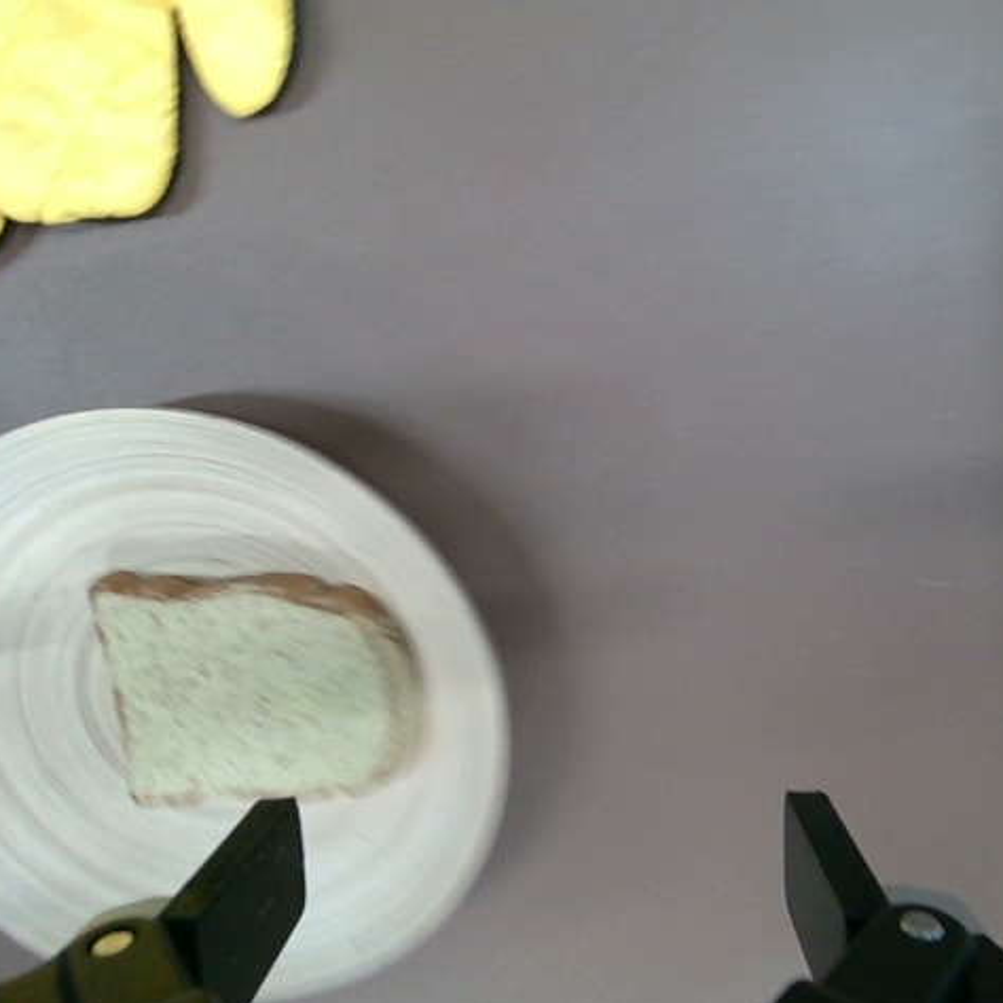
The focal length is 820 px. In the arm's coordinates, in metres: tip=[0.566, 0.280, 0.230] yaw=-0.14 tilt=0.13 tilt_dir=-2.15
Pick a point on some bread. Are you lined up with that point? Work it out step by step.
Bread: pixel (265, 686)
Going straight down, the gripper lands at: (596, 525)
Offset right in the image ~ -0.154 m
Offset up in the image ~ -0.070 m
Image right, in the arm's axes = (cos(yaw), sin(yaw)) = (cos(-0.14), sin(-0.14)) = (0.990, -0.140)
Image up, in the arm's axes = (-sin(yaw), cos(yaw)) = (0.140, 0.990)
Move = offset right * image right + offset up * image up = -0.154 * (0.990, -0.140) + (-0.070) * (0.140, 0.990) = (-0.162, -0.048) m
Goal = tip + move = (0.566, 0.280) + (-0.162, -0.048) = (0.404, 0.232) m
Distance to move = sqrt((-0.162)**2 + (-0.048)**2) = 0.169 m
Lined up (within 0.02 m)? 0.169 >= 0.02, so no
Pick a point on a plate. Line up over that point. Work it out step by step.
Plate: pixel (30, 824)
Going straight down, the gripper lands at: (596, 525)
Offset right in the image ~ -0.282 m
Offset up in the image ~ -0.148 m
Image right, in the arm's axes = (cos(yaw), sin(yaw)) = (cos(-0.14), sin(-0.14)) = (0.990, -0.140)
Image up, in the arm's axes = (-sin(yaw), cos(yaw)) = (0.140, 0.990)
Move = offset right * image right + offset up * image up = -0.282 * (0.990, -0.140) + (-0.148) * (0.140, 0.990) = (-0.300, -0.107) m
Goal = tip + move = (0.566, 0.280) + (-0.300, -0.107) = (0.266, 0.173) m
Distance to move = sqrt((-0.300)**2 + (-0.107)**2) = 0.319 m
Lined up before moving (within 0.02 m)? 0.319 >= 0.02, so no
